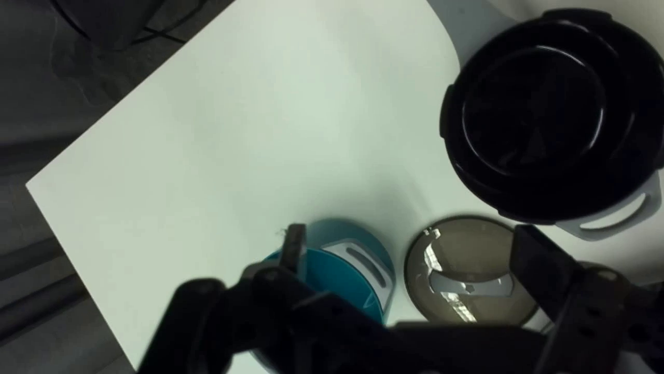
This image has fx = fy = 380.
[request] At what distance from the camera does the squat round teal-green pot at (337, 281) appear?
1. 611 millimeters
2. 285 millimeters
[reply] 2
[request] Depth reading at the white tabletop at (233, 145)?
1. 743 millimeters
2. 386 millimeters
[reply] 2
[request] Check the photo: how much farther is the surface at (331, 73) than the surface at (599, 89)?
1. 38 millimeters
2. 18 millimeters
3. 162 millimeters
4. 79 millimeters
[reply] 4
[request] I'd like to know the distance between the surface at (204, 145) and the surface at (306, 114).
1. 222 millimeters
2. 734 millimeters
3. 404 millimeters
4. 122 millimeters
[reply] 4
